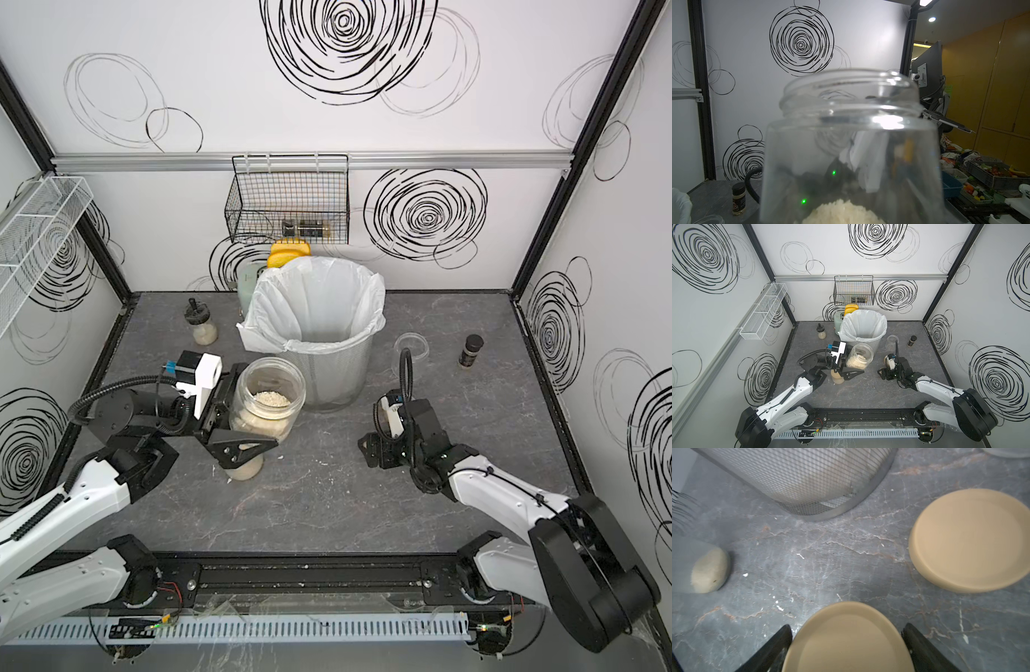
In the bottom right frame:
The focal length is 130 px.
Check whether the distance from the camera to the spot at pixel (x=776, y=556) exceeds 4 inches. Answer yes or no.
yes
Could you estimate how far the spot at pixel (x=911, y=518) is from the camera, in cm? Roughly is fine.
14 centimeters
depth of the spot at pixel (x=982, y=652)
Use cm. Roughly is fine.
10 centimeters
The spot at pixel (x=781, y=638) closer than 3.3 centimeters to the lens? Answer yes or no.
no
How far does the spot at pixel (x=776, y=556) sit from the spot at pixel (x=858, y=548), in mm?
136 millimeters
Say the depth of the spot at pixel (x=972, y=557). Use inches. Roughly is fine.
4 inches
